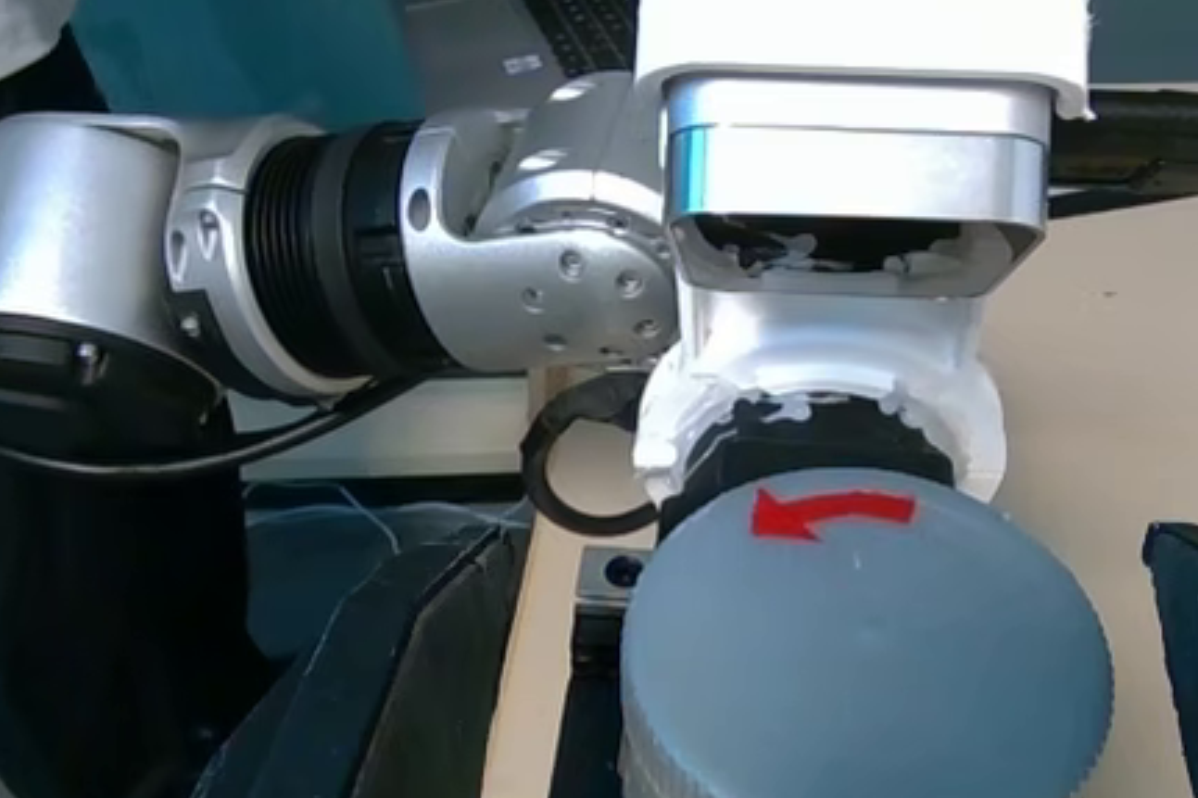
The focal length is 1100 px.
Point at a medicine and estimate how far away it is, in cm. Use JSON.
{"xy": [865, 668], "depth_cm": 10.5}
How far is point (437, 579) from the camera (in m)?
0.11
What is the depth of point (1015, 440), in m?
0.41
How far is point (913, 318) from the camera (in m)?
0.17
